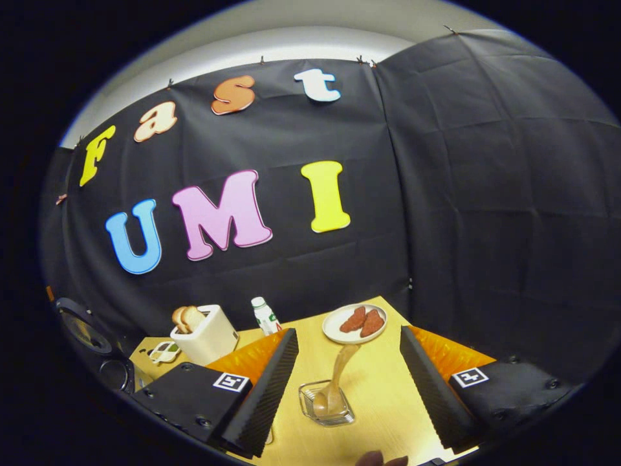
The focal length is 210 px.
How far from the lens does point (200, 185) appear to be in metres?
0.736

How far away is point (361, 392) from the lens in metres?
0.314

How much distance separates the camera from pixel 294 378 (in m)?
0.410

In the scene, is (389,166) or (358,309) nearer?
(358,309)

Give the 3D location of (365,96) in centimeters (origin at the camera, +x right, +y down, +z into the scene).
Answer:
(25.5, -85.9, 88.3)

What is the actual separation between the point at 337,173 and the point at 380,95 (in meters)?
0.676

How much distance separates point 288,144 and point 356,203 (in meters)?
0.414

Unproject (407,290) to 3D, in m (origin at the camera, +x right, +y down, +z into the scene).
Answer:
(0.496, 0.346, 0.965)

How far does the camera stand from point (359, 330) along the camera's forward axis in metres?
0.555

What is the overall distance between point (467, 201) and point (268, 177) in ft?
2.621

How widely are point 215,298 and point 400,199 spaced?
0.986 metres

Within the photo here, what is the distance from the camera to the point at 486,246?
0.586 meters

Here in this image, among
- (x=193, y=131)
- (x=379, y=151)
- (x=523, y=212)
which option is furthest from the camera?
(x=379, y=151)

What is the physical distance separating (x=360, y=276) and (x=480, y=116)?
949 millimetres

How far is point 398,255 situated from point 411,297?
0.945 ft

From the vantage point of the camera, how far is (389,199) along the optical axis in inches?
36.34

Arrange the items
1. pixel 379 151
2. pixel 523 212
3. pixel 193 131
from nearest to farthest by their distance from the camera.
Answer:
pixel 523 212 → pixel 193 131 → pixel 379 151

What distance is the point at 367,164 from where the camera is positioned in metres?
0.892

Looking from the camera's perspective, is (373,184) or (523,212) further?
(373,184)

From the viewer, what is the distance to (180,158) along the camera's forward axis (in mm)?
704

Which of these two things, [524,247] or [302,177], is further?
[302,177]

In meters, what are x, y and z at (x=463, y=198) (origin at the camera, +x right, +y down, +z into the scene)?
(0.594, -0.163, 0.651)

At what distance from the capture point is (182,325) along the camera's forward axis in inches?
18.30
